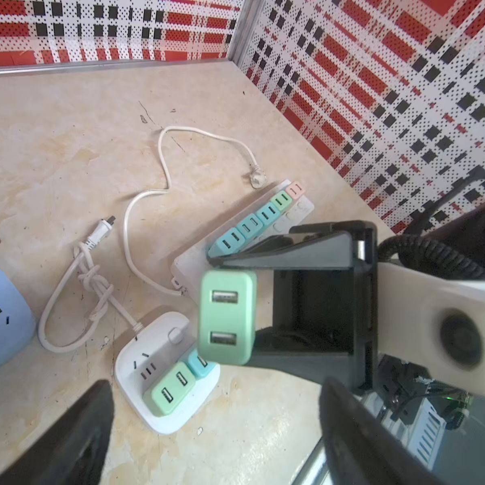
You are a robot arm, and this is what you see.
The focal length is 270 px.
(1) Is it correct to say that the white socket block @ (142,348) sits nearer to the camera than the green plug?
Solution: no
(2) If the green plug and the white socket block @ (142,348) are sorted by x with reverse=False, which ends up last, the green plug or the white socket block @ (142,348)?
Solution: the green plug
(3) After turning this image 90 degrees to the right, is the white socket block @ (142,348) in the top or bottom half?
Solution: top
